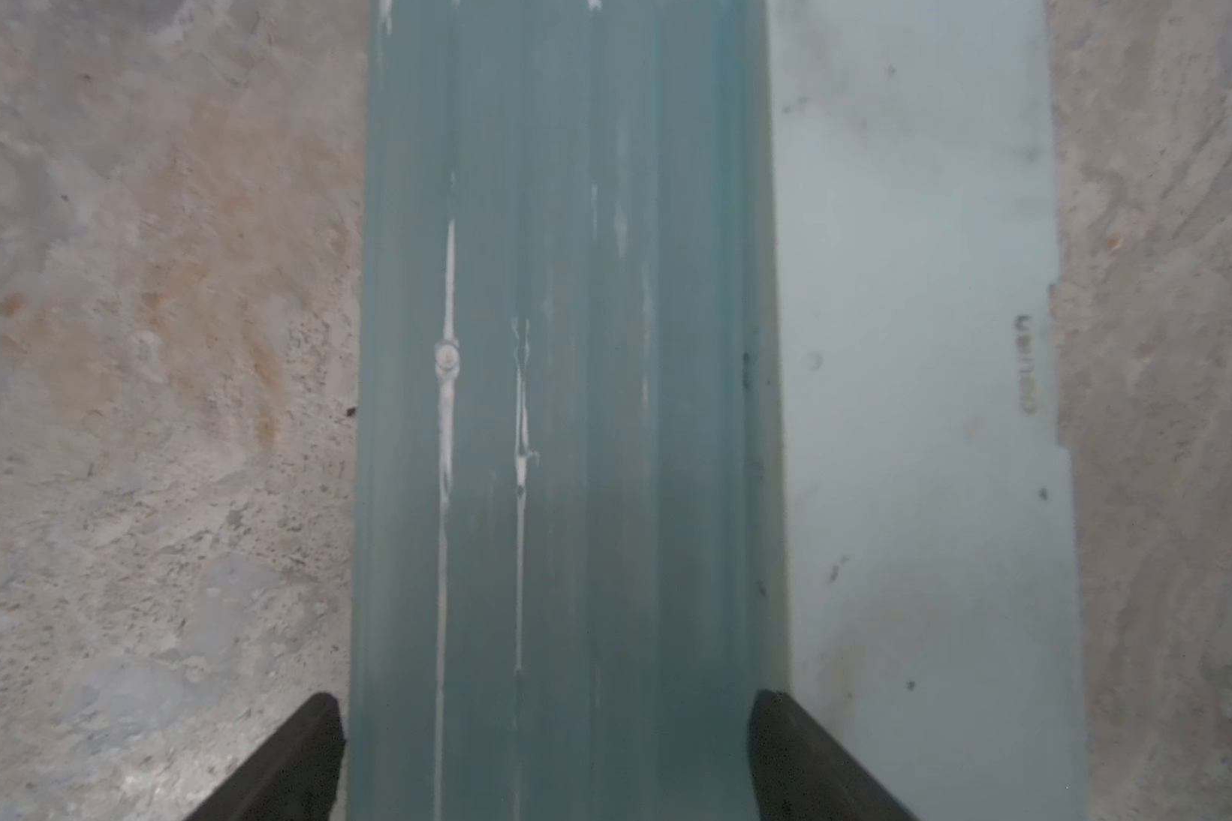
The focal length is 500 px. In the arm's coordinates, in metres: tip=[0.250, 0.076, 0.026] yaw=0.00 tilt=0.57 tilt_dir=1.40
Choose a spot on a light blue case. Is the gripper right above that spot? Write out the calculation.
Light blue case: at (914, 341)
Spot straight below the gripper: (544, 690)
Offset right in the image ≈ 0.078 m
Offset up in the image ≈ 0.068 m
Image right, in the arm's axes = (cos(yaw), sin(yaw)) = (cos(0.00), sin(0.00)) = (1.000, 0.000)
Image up, in the arm's axes = (-sin(yaw), cos(yaw)) = (0.000, 1.000)
Move = offset right · image right + offset up · image up = 0.078 · (1.000, 0.000) + 0.068 · (0.000, 1.000) = (0.078, 0.068) m
New position = tip + move = (0.250, 0.076) + (0.078, 0.068) = (0.328, 0.144) m
Length of the move = √(0.078² + 0.068²) = 0.103 m
Lined up (within 0.02 m)? 0.103 ≥ 0.02, so no
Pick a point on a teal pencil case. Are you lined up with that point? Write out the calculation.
Teal pencil case: at (549, 341)
Spot straight below the gripper: (544, 690)
Offset right in the image ≈ 0.000 m
Offset up in the image ≈ 0.068 m
Image right, in the arm's axes = (cos(yaw), sin(yaw)) = (cos(0.00), sin(0.00)) = (1.000, 0.000)
Image up, in the arm's axes = (-sin(yaw), cos(yaw)) = (0.000, 1.000)
Move = offset right · image right + offset up · image up = 0.000 · (1.000, 0.000) + 0.068 · (0.000, 1.000) = (0.000, 0.068) m
New position = tip + move = (0.250, 0.076) + (0.000, 0.068) = (0.250, 0.144) m
Length of the move = √(0.000² + 0.068²) = 0.068 m
Lined up (within 0.02 m)? 0.068 ≥ 0.02, so no
